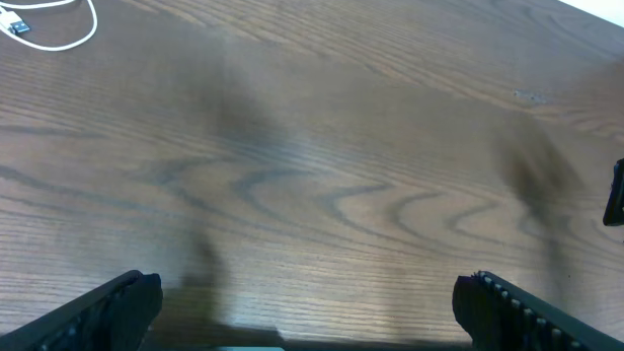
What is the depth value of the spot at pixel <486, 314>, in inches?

3.5 in

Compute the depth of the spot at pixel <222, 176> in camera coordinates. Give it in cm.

39.0 cm

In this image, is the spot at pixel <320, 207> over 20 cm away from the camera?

yep

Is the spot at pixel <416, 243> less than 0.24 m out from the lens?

nope

